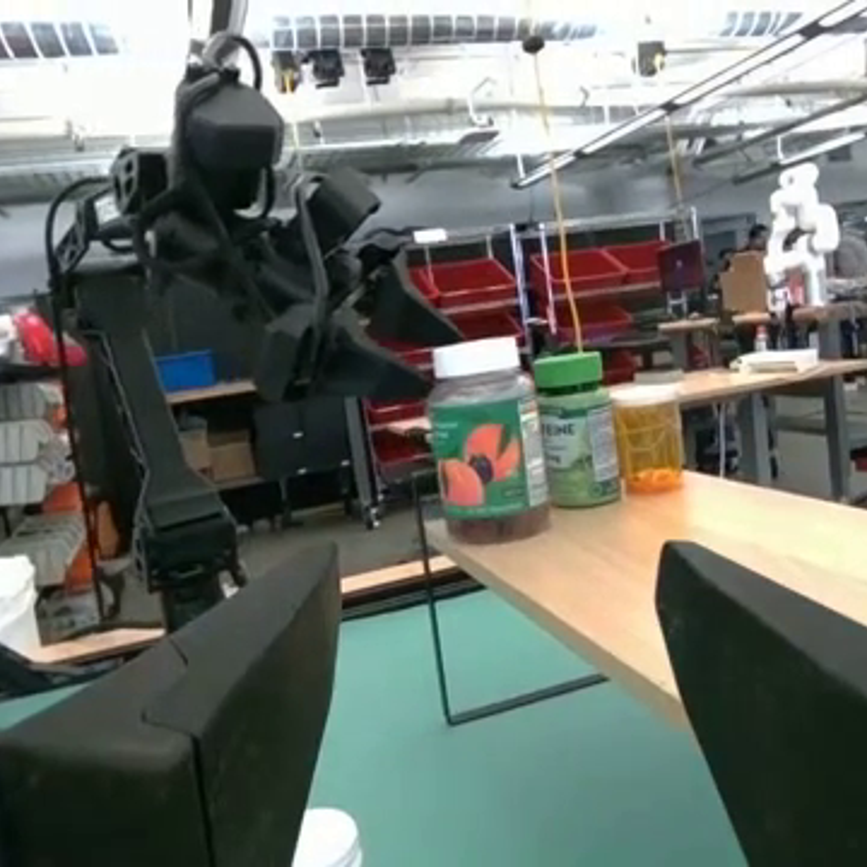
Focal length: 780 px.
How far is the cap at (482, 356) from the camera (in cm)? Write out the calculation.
Actual size ~ 5.1 cm
Endpoints: (433, 363), (517, 352)
Size in pixels = sqrt((517 - 433)**2 + (363 - 352)**2) = 85 px
Distance = focal length * actual size / size in pixels = 780 * 5.1 / 85 = 46.8 cm
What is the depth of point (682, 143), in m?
5.272
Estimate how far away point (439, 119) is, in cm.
492.7
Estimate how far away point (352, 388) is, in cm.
49.5
